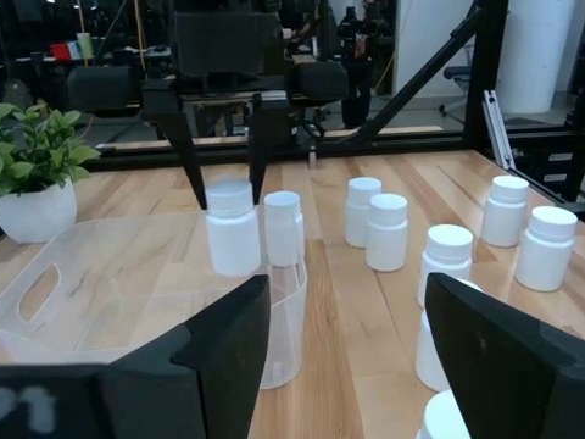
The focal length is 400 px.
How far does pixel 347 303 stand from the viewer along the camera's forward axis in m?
0.352

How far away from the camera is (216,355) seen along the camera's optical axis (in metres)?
0.067

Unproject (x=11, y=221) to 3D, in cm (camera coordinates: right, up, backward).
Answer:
(-32.0, -0.2, -46.7)

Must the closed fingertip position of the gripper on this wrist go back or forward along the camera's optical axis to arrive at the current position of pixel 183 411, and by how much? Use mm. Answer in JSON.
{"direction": "back", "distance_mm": 53}

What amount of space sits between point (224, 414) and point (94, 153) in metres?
0.474

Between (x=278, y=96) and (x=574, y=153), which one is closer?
(x=278, y=96)

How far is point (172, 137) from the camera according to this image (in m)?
0.278

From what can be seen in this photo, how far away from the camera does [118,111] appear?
0.289 metres

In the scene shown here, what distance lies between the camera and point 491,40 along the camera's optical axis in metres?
0.649

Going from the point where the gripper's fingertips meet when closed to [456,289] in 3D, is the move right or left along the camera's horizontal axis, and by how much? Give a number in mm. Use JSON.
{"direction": "right", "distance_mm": 21}

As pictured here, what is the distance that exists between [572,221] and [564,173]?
0.529m

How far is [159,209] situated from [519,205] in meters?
0.458

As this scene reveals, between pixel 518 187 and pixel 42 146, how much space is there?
513 millimetres

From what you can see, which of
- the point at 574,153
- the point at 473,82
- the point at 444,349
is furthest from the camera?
the point at 574,153

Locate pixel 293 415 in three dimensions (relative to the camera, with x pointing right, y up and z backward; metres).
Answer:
(0.001, -0.127, -0.254)

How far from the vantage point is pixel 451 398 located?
6.94 inches

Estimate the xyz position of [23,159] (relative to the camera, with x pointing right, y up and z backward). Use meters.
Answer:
(-0.288, 0.065, -0.439)

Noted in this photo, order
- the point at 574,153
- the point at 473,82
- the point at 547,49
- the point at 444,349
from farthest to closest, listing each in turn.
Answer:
1. the point at 547,49
2. the point at 574,153
3. the point at 473,82
4. the point at 444,349

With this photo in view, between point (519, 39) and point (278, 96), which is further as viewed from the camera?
point (519, 39)

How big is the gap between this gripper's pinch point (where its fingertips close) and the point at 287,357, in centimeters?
17.4

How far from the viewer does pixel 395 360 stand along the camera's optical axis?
28.8 centimetres

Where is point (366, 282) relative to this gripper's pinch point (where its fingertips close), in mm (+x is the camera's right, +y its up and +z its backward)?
(55, -41, -270)

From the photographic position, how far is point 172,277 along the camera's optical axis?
40.7 cm

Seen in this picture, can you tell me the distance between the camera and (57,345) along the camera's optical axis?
328 millimetres

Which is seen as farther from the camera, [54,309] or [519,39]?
[519,39]

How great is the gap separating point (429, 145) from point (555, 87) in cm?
441.4

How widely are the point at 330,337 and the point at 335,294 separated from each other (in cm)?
5.6
